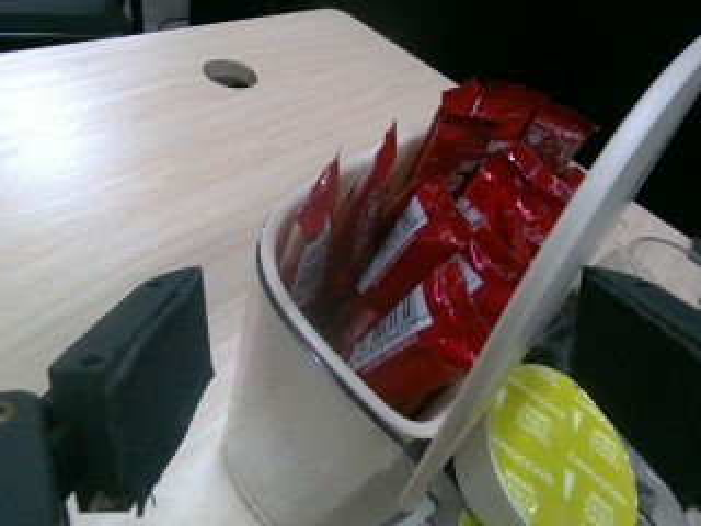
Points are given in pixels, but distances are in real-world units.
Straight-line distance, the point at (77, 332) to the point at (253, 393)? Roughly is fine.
130 mm
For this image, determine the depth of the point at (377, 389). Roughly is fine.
130 mm
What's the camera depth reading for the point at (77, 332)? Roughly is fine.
234 mm
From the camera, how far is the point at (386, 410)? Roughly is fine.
105 mm
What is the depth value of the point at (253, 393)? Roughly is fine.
156 mm
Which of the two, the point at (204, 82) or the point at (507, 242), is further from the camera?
the point at (204, 82)
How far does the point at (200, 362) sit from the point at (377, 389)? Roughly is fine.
54 mm
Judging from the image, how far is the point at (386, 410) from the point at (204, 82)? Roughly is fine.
386 mm
